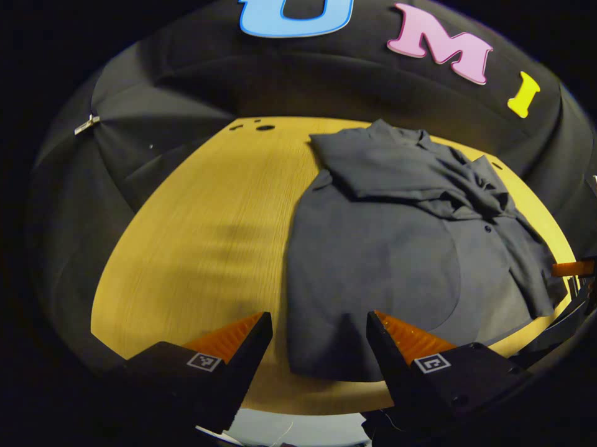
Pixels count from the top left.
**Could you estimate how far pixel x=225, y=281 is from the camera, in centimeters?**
18.9 cm.

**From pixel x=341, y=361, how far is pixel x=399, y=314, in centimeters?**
7.2 cm.

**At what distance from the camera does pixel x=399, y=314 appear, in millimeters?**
147 mm.

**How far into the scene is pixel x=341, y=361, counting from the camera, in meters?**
0.121 m.

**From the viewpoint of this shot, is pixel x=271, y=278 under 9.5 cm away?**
No.

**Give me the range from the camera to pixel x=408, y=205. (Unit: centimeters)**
24.1 cm.

